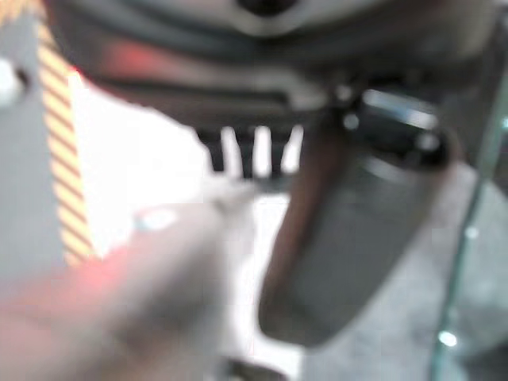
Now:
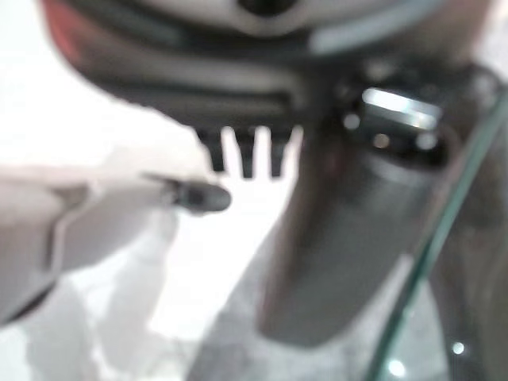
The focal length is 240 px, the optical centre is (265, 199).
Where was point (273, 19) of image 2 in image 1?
on the gripper
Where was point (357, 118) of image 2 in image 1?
on the gripper
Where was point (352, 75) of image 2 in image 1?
on the gripper
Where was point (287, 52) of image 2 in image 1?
on the gripper
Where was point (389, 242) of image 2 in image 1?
on the gripper
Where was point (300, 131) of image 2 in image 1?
on the gripper
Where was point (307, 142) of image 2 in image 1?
on the gripper
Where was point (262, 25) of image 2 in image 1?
on the gripper
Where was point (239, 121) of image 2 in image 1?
on the gripper
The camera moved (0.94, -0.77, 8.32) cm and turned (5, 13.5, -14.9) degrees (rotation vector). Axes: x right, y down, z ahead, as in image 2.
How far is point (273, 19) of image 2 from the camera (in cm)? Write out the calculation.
In image 1: it moves with the camera, so can't triangulate
Depth by eye ≈ 3.9 cm
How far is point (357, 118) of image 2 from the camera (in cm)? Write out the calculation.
In image 1: it moves with the camera, so can't triangulate
Depth by eye ≈ 5.8 cm
